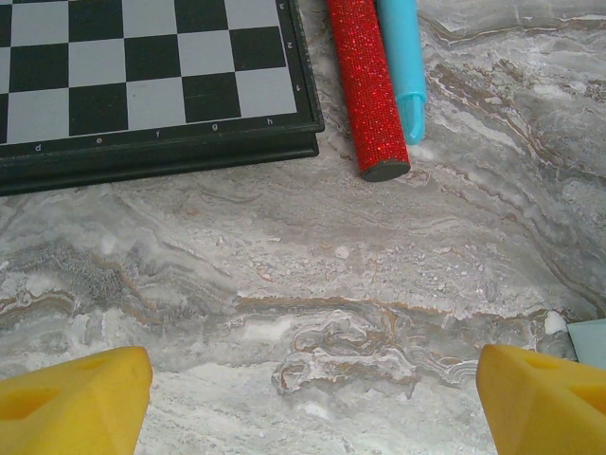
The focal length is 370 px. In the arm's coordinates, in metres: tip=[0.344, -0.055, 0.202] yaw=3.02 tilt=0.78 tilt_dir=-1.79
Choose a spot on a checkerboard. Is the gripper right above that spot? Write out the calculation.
Checkerboard: pixel (127, 75)
Spot straight below the gripper: (288, 358)
Offset right in the image ≈ -0.126 m
Offset up in the image ≈ 0.197 m
Image right, in the arm's axes = (cos(yaw), sin(yaw)) = (cos(3.02), sin(3.02)) = (-0.993, 0.121)
Image up, in the arm's axes = (-sin(yaw), cos(yaw)) = (-0.121, -0.993)
Move = offset right × image right + offset up × image up = -0.126 × (-0.993, 0.121) + 0.197 × (-0.121, -0.993) = (0.101, -0.211) m
New position = tip + move = (0.344, -0.055) + (0.101, -0.211) = (0.445, -0.266) m
Distance to move = √(0.101² + (-0.211)²) = 0.234 m
Lined up (within 0.02 m)? 0.234 ≥ 0.02, so no
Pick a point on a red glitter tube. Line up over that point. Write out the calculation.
Red glitter tube: pixel (382, 152)
Spot straight below the gripper: (288, 358)
Offset right in the image ≈ 0.066 m
Offset up in the image ≈ 0.148 m
Image right, in the arm's axes = (cos(yaw), sin(yaw)) = (cos(3.02), sin(3.02)) = (-0.993, 0.121)
Image up, in the arm's axes = (-sin(yaw), cos(yaw)) = (-0.121, -0.993)
Move = offset right × image right + offset up × image up = 0.066 × (-0.993, 0.121) + 0.148 × (-0.121, -0.993) = (-0.083, -0.139) m
New position = tip + move = (0.344, -0.055) + (-0.083, -0.139) = (0.261, -0.194) m
Distance to move = √((-0.083)² + (-0.139)²) = 0.162 m
Lined up before the move (within 0.02 m)? 0.162 ≥ 0.02, so no
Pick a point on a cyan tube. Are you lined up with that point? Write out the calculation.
Cyan tube: pixel (399, 19)
Spot straight below the gripper: (288, 358)
Offset right in the image ≈ 0.089 m
Offset up in the image ≈ 0.280 m
Image right, in the arm's axes = (cos(yaw), sin(yaw)) = (cos(3.02), sin(3.02)) = (-0.993, 0.121)
Image up, in the arm's axes = (-sin(yaw), cos(yaw)) = (-0.121, -0.993)
Move = offset right × image right + offset up × image up = 0.089 × (-0.993, 0.121) + 0.280 × (-0.121, -0.993) = (-0.122, -0.267) m
New position = tip + move = (0.344, -0.055) + (-0.122, -0.267) = (0.222, -0.322) m
Distance to move = √((-0.122)² + (-0.267)²) = 0.294 m
Lined up (within 0.02 m)? 0.294 ≥ 0.02, so no
